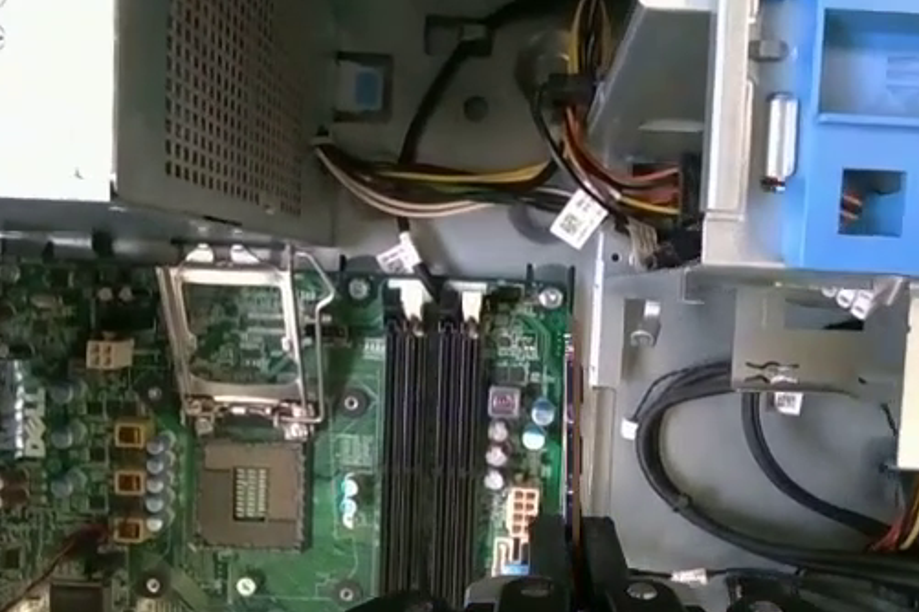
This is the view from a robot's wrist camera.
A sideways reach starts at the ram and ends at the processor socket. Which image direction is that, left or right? left
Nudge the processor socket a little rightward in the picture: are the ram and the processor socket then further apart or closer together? closer together
